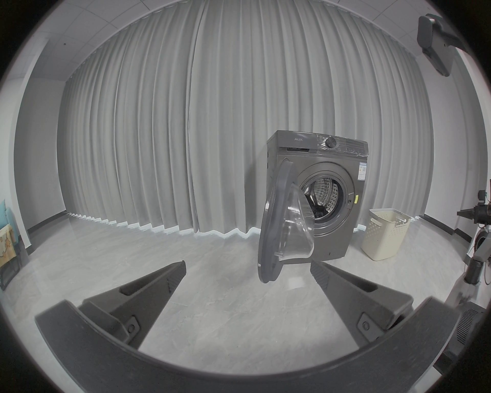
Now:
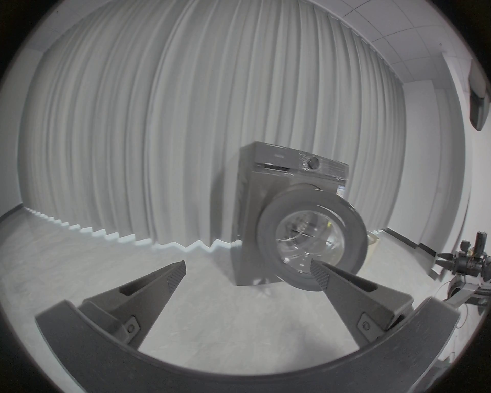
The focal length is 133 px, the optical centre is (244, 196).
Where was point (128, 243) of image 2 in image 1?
[173, 233]
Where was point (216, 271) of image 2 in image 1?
[251, 252]
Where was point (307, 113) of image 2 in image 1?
[324, 102]
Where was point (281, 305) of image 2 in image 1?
[312, 283]
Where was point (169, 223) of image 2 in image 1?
[209, 213]
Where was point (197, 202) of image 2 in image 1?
[233, 191]
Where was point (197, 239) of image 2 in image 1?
[234, 227]
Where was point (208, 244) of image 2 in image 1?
[244, 230]
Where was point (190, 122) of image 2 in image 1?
[222, 124]
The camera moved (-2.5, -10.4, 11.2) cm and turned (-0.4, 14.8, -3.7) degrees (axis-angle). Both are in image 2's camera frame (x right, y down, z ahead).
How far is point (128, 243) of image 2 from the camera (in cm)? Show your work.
In image 1: (173, 233)
Lens distortion: too large to triangulate
Depth ≈ 90.5 cm
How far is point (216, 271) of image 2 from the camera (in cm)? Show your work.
In image 1: (251, 252)
Lens distortion: too large to triangulate
Depth ≈ 86.5 cm
